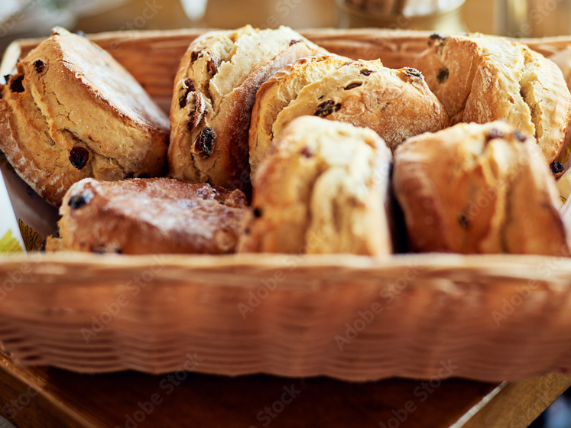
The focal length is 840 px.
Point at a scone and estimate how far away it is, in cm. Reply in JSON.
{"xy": [150, 218], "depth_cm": 30.5}
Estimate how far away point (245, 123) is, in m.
0.366
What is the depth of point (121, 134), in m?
0.362
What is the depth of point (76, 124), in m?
0.357
